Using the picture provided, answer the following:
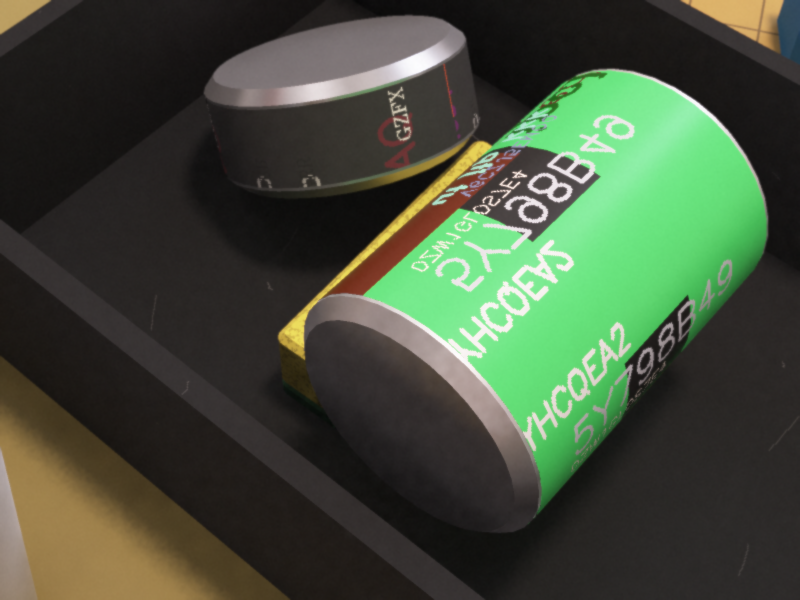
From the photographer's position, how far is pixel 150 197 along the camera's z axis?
0.45 m

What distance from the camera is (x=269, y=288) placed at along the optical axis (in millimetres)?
433

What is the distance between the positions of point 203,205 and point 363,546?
18.1 centimetres

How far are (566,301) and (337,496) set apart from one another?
0.07m

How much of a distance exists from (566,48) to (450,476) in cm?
18.4

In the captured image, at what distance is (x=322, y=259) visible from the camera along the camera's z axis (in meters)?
0.44

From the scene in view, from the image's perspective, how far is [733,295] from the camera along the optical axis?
0.43 m

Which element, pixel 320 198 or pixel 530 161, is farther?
pixel 320 198

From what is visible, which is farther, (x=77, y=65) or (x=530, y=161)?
(x=77, y=65)

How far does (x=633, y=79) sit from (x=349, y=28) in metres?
0.13

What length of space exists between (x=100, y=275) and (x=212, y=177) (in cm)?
5.4

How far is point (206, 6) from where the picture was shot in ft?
1.49

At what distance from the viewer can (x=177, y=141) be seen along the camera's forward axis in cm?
46.9

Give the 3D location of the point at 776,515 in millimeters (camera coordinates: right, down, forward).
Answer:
(110, 63, 389)

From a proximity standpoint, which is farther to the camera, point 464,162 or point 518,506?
point 464,162

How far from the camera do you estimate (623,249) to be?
1.040ft

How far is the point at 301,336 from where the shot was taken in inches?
15.16

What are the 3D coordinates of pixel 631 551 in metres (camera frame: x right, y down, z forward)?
(0.066, 0.072, 0.382)

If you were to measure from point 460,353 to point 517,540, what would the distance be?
0.356ft

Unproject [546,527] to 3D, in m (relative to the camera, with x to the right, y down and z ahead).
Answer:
(0.042, 0.066, 0.385)

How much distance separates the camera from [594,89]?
0.35 m

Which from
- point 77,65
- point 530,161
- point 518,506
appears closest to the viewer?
point 518,506

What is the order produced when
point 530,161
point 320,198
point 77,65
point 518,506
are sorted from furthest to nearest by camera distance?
point 320,198, point 77,65, point 530,161, point 518,506
